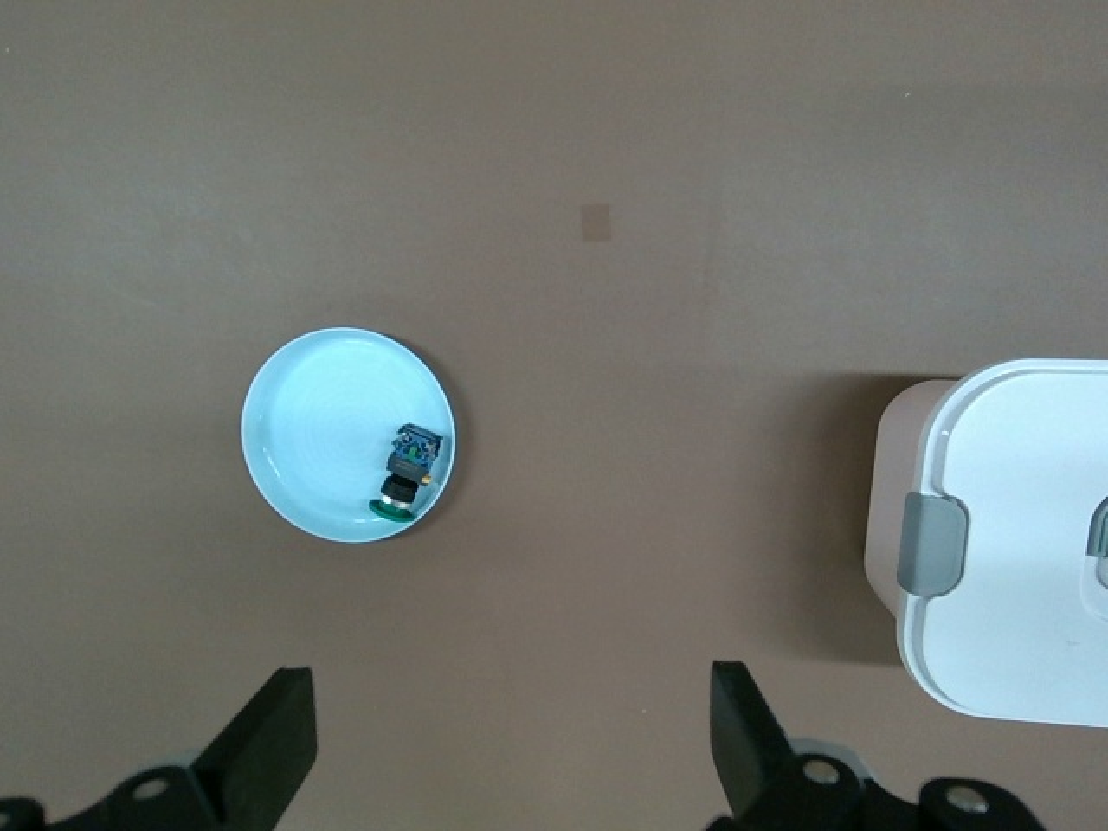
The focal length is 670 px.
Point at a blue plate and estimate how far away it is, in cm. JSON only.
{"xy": [312, 450], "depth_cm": 59.0}
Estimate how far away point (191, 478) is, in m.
0.604
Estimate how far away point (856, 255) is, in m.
0.547
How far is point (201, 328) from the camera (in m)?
0.585
